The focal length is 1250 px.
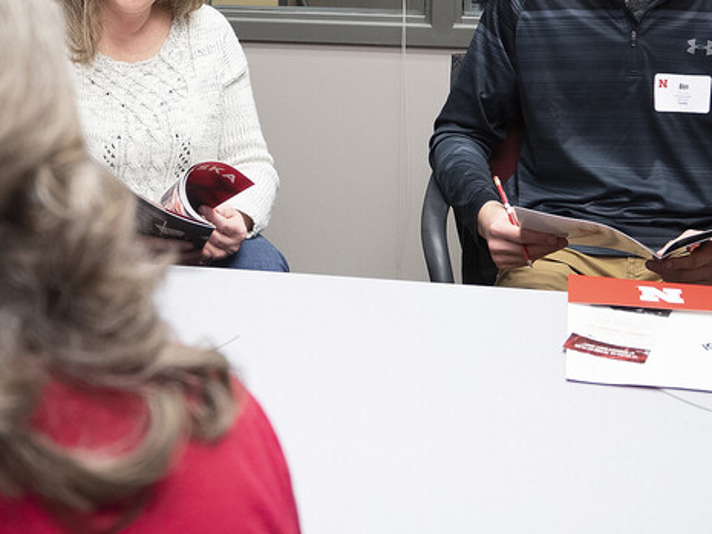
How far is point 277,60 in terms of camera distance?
10.7 ft

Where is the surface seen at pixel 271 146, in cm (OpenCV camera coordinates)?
(-23, -32, 333)

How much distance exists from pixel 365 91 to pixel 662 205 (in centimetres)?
117

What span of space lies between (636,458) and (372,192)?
1988 millimetres

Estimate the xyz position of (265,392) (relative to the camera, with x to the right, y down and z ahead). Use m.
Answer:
(-0.11, 0.15, 1.52)

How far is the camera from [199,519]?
708mm

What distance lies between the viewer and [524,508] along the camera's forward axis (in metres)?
1.30

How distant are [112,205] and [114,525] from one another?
177 millimetres

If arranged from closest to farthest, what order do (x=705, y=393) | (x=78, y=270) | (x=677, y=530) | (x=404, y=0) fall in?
(x=78, y=270) < (x=677, y=530) < (x=705, y=393) < (x=404, y=0)

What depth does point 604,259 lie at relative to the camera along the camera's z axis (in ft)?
7.49

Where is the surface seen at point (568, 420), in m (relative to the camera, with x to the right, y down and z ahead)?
(0.24, 0.17, 1.46)

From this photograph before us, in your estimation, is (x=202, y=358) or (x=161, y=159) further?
(x=161, y=159)

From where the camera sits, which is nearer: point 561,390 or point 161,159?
point 561,390

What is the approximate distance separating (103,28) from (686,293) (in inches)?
48.8

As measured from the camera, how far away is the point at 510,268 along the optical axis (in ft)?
7.20

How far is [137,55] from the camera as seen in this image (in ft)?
7.82

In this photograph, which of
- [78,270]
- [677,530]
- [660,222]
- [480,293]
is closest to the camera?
[78,270]

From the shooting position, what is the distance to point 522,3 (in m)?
2.32

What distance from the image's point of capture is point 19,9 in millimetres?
669

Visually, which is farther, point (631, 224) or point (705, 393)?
point (631, 224)

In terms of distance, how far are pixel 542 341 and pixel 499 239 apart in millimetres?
481

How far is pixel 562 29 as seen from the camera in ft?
7.52

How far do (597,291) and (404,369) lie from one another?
344 mm
